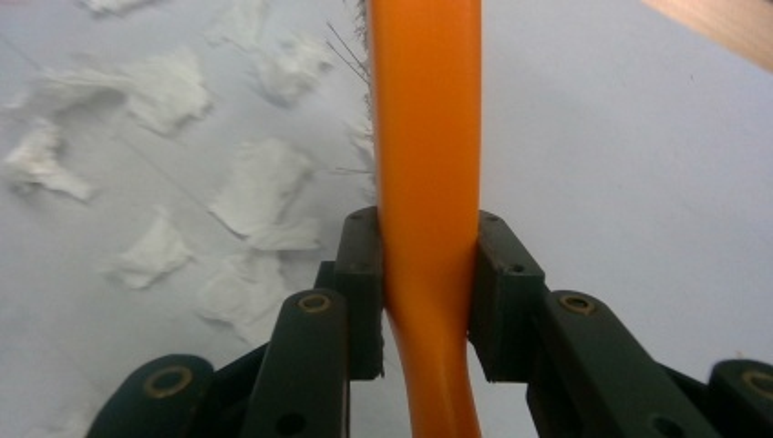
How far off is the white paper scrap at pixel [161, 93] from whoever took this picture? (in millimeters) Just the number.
227
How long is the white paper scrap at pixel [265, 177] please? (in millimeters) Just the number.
55
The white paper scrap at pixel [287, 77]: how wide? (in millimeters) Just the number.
47
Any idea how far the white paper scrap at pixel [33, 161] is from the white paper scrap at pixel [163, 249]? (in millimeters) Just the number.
80
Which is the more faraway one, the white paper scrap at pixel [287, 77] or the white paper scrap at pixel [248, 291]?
white paper scrap at pixel [287, 77]
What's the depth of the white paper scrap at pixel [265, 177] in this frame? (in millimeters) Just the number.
214
